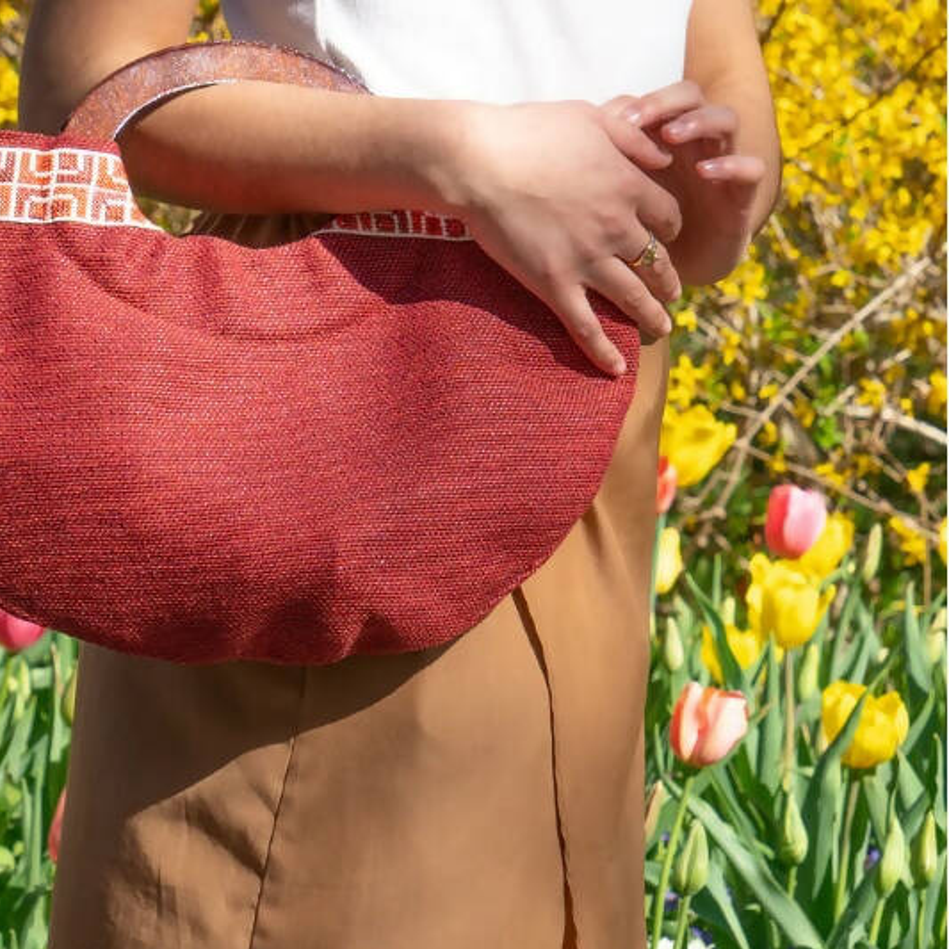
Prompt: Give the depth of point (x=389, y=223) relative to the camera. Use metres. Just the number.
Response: 1.499

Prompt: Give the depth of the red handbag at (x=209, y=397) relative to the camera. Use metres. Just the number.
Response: 1.451

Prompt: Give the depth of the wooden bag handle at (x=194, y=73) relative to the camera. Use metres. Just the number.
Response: 1.502

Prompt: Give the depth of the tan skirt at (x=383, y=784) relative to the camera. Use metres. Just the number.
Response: 1.511

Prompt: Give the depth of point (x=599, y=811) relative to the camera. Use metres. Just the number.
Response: 1.584

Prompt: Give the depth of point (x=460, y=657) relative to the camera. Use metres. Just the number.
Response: 1.518

